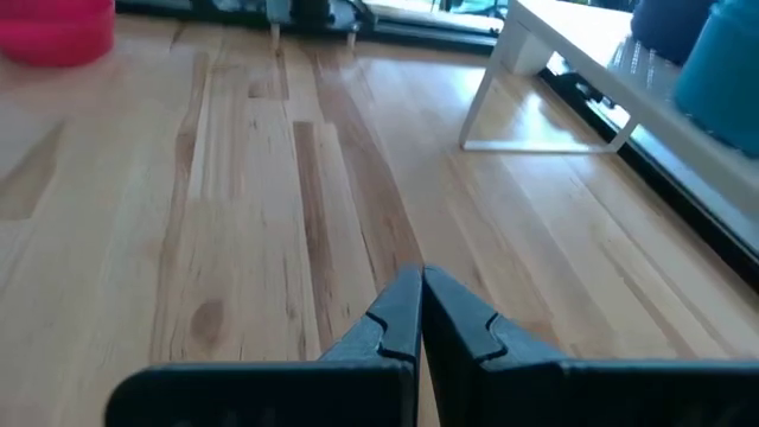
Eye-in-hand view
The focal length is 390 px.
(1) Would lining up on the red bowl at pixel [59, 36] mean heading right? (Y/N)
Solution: N.
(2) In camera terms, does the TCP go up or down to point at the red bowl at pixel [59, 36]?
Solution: up
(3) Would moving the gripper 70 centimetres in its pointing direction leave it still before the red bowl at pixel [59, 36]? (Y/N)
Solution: N.
